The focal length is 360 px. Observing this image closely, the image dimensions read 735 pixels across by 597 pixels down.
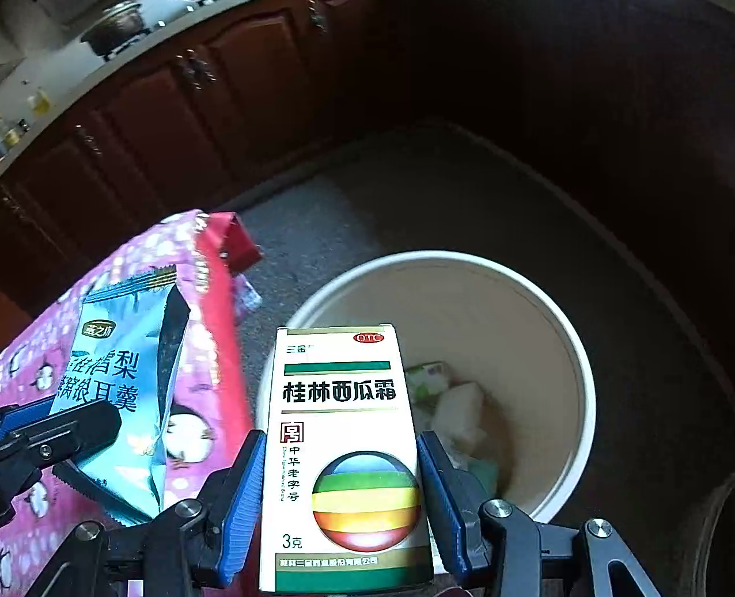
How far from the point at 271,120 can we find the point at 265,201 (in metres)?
0.336

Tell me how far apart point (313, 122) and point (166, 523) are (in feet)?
4.344

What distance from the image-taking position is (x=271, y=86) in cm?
101.9

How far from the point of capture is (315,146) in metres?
1.253

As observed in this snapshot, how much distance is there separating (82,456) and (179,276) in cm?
20.0

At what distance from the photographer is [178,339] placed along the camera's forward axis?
0.149m

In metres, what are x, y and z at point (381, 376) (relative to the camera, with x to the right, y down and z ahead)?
(0.006, 0.029, 0.133)

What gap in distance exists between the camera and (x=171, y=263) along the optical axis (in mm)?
291

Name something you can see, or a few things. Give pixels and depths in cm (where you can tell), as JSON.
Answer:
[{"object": "white medicine box", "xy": [344, 460], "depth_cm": 10.6}, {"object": "grey floor", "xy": [390, 200], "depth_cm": 114.8}, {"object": "bin", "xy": [554, 313], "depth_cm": 27.5}, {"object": "dark round pot", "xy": [734, 547]}]

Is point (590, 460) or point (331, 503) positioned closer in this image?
point (331, 503)

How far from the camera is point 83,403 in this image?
0.374 ft

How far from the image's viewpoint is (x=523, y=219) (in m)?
0.968

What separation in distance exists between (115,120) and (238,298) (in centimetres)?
92.4

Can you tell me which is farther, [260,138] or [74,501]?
[260,138]

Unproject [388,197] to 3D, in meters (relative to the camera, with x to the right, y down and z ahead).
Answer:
(0.073, -0.338, 1.160)

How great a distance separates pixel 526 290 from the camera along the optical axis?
29.3 cm

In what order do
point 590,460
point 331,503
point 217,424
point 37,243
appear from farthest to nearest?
point 37,243 → point 590,460 → point 217,424 → point 331,503

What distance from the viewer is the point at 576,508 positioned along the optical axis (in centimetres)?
49.8
